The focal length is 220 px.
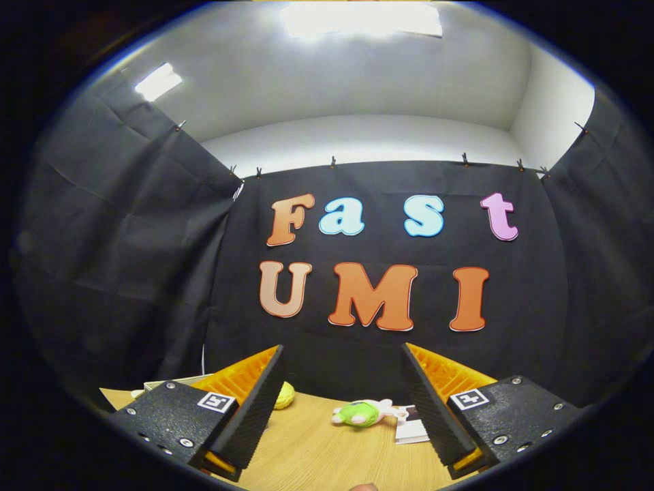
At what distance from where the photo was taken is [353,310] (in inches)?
35.20

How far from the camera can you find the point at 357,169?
1.28 meters

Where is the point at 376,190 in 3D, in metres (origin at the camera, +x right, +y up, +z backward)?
(0.262, 0.341, -1.151)

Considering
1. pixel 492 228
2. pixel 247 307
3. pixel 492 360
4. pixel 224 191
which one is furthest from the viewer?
pixel 224 191

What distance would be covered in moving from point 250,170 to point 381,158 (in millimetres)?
1027

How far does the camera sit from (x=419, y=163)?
3.795ft

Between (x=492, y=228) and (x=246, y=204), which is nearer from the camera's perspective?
(x=492, y=228)

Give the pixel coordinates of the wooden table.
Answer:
(325, 450)

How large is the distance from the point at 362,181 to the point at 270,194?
23.63 inches

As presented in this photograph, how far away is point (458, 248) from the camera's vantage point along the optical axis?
861mm

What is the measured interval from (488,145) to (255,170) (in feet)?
7.25

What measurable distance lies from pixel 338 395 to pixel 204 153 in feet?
5.45

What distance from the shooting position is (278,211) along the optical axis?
1.31 metres

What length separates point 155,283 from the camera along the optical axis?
2.606ft

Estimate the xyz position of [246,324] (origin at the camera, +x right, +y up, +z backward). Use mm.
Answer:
(-423, -457, -1032)

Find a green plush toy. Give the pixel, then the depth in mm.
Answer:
[360, 413], 439 mm

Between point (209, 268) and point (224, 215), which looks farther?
point (224, 215)

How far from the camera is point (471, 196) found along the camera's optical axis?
954 millimetres

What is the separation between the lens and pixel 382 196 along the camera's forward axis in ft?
3.68
